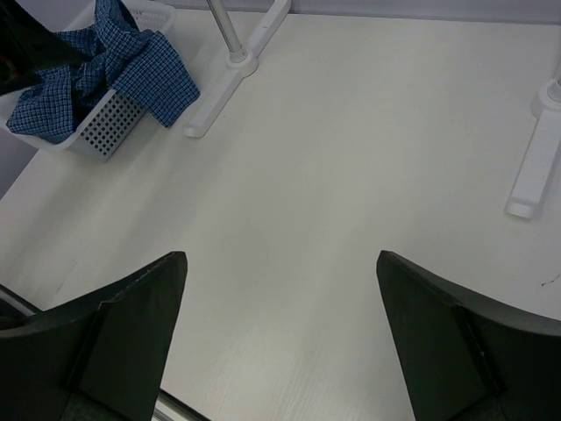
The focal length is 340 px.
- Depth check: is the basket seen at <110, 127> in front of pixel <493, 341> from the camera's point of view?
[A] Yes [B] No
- B
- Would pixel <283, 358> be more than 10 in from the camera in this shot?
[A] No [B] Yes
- B
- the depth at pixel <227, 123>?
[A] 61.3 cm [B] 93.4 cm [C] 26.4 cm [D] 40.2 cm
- A
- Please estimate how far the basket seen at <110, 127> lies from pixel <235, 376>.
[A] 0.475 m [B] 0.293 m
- A
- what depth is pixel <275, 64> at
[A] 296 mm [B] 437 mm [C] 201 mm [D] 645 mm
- D
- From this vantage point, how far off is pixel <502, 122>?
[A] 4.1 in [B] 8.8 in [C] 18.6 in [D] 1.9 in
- C
